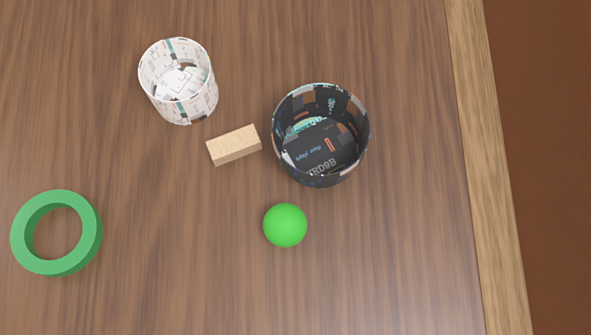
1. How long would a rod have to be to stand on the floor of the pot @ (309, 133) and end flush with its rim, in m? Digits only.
0.08
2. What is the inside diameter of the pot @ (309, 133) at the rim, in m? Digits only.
0.12
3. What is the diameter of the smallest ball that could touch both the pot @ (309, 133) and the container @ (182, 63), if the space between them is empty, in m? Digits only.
0.10
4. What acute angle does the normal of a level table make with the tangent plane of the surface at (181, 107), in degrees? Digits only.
1
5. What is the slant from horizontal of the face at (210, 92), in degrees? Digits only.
89
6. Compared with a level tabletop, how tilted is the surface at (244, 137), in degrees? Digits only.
0
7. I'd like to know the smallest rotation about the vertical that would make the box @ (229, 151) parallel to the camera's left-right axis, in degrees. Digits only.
22
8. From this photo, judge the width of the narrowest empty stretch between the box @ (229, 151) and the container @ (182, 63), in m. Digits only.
0.04
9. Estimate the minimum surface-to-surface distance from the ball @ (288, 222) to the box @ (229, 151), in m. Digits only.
0.09
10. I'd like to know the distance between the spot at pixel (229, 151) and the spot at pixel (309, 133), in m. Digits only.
0.11
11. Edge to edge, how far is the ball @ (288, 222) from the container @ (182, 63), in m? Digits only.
0.17
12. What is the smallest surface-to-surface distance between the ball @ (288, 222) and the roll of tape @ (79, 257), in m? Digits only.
0.22
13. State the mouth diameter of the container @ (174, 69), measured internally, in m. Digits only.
0.09
